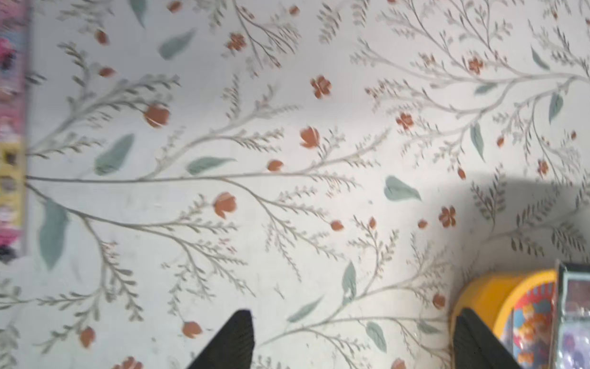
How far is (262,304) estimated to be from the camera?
232mm

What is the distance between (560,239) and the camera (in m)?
0.252

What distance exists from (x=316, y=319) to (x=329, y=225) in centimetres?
6.0

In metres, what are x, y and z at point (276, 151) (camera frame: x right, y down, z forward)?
(-0.012, -0.023, 0.239)

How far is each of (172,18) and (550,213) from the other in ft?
1.124

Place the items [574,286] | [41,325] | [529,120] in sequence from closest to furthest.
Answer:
[574,286] < [41,325] < [529,120]

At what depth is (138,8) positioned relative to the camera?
238 millimetres

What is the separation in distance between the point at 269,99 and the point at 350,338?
0.170 m

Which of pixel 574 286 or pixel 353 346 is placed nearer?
pixel 574 286

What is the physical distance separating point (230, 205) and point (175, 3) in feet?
0.473

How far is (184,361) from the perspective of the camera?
0.227 meters

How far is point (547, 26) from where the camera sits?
0.875 feet

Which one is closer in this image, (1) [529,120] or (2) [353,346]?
(2) [353,346]

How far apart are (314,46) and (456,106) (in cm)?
13.0

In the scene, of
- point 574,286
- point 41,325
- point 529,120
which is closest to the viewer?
point 574,286

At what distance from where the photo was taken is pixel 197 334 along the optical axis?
0.228 metres

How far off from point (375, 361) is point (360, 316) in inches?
1.19

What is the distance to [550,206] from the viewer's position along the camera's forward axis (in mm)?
254

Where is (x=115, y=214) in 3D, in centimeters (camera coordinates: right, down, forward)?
(-11.0, 1.6, 22.9)

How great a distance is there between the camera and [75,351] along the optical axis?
223mm

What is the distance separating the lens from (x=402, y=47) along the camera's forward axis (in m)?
0.253

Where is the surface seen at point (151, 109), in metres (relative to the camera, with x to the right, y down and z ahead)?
(-0.095, -0.049, 0.234)

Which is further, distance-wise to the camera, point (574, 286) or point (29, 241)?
point (29, 241)
